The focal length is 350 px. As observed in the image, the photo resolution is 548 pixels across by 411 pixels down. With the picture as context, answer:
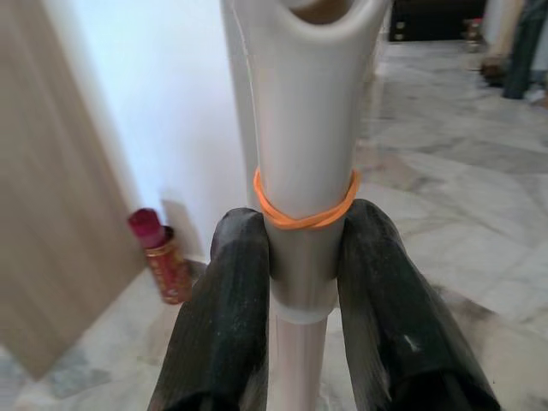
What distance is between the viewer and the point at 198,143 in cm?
84.0

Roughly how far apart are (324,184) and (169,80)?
2.605 ft

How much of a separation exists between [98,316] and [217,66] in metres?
0.823

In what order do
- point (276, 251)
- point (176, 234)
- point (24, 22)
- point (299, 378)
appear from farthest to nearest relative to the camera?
point (176, 234) > point (24, 22) > point (299, 378) > point (276, 251)

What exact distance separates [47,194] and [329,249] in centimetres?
96.0

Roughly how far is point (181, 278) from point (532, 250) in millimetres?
1137

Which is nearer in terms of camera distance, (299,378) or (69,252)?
(299,378)

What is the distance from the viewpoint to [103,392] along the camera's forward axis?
2.835 feet

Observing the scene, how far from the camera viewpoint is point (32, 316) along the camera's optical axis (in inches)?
34.11

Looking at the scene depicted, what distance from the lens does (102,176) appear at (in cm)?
98.5

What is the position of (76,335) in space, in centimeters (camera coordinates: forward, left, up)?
(99.4, 56.8, -37.2)

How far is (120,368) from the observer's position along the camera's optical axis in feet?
2.989

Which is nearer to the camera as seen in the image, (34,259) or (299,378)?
(299,378)

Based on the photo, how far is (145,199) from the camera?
1.040 m

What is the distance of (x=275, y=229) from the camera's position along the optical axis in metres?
0.079

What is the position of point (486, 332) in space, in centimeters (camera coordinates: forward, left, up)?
(91.5, -55.4, -33.7)

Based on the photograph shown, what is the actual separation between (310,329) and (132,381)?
946 millimetres

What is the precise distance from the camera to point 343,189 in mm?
75

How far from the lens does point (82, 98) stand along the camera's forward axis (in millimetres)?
894

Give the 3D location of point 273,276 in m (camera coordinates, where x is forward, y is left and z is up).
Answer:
(0.094, 0.001, -0.019)

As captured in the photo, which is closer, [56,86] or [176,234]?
[56,86]

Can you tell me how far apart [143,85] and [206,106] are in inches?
6.51

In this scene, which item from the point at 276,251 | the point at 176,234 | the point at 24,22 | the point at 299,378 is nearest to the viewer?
the point at 276,251
